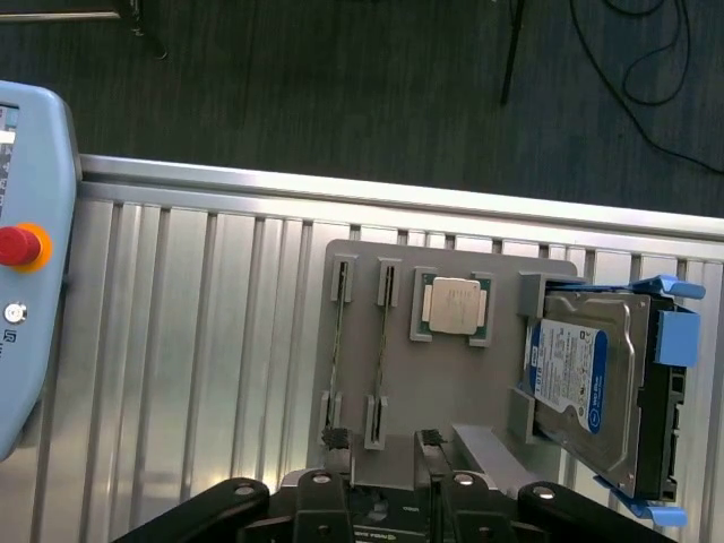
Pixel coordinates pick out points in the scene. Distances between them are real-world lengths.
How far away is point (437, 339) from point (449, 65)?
1.099 meters

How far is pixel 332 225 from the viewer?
372mm

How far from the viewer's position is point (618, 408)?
0.230m

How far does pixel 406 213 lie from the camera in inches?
14.77

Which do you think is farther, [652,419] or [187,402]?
[187,402]

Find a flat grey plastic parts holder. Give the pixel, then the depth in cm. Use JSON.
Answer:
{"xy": [454, 396], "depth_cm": 36.2}

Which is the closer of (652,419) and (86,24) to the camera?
(652,419)

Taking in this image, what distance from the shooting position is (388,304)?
1.127ft

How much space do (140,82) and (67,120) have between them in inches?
40.18

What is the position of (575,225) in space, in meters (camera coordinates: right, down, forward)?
(0.184, -0.044, 0.380)

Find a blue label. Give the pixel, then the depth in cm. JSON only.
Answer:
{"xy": [577, 379], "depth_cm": 27.3}

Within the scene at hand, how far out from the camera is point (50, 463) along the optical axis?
365 millimetres

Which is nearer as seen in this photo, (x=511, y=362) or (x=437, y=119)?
(x=511, y=362)

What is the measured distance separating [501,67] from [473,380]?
1.147 meters

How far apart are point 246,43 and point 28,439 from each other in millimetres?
1155

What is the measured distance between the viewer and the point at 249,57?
121.6 centimetres

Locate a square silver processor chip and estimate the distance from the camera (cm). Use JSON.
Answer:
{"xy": [456, 306], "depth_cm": 35.0}

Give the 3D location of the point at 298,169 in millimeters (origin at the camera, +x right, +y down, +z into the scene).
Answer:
(-171, -292, 1208)

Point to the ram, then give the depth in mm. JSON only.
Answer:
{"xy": [381, 351], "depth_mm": 358}

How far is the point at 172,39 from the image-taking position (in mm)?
1212

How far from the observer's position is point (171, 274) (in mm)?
369
